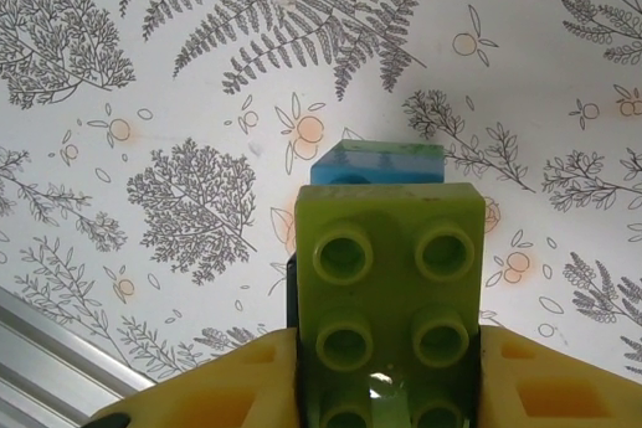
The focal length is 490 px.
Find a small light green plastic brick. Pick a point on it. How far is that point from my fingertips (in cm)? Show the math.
Where the fingertips would meet: at (386, 355), depth ≈ 9.3 cm
Small light green plastic brick: at (389, 254), depth ≈ 8.4 cm
Ahead = object depth - fingertip depth = 8.4 - 9.3 = -0.9 cm
Right of the fingertips ≈ 0.0 cm
Down from the fingertips ≈ -2.1 cm
Total distance = √(ahead² + right² + down²) = √((-0.9)² + 0.0² + (-2.1)²) = 2.3 cm
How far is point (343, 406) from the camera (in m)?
0.084
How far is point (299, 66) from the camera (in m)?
0.186
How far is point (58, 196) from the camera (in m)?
0.212
